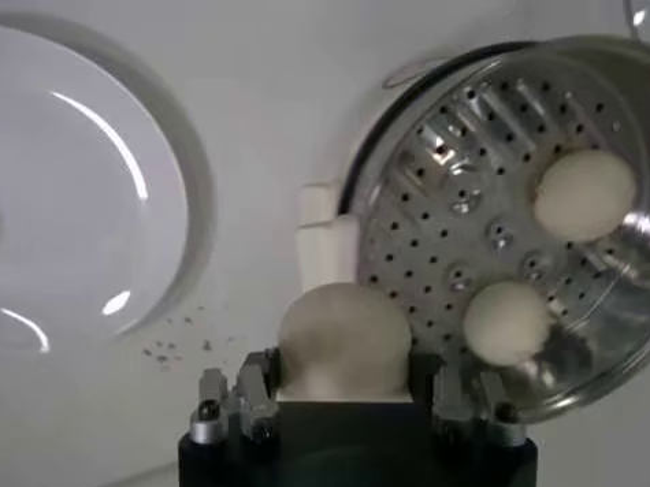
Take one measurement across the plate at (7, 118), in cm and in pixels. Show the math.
Physical span ≈ 32.4 cm
Edges: (33, 36), (33, 350)
Span in the image = 350 − 36 = 314 px
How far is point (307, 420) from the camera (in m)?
0.158
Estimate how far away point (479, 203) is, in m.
0.383
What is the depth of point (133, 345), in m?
0.530
